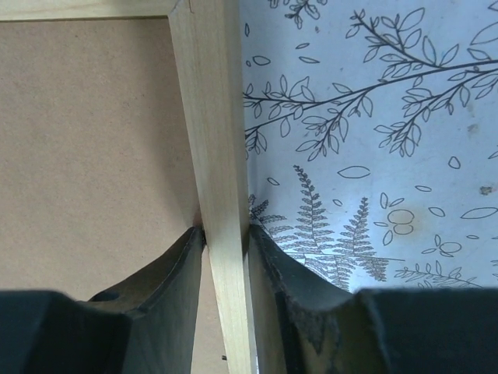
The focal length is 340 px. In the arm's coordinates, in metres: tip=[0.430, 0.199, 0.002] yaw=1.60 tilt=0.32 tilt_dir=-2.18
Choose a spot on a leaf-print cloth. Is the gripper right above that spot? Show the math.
Leaf-print cloth: at (398, 93)
Going straight down, the gripper lands at: (223, 232)
Offset right in the picture ~ 0.053 m
Offset up in the picture ~ 0.068 m
Picture right, in the arm's axes = (cos(yaw), sin(yaw)) = (cos(1.60), sin(1.60)) = (-0.029, 1.000)
Picture up, in the arm's axes = (-sin(yaw), cos(yaw)) = (-1.000, -0.029)
Move = offset right * picture right + offset up * picture up = 0.053 * (-0.029, 1.000) + 0.068 * (-1.000, -0.029) = (-0.070, 0.051) m
Target = tip + move = (0.430, 0.199) + (-0.070, 0.051) = (0.360, 0.250) m
Length of the move = sqrt((-0.070)**2 + 0.051**2) = 0.087 m
Lined up (within 0.02 m)? 0.087 >= 0.02, so no
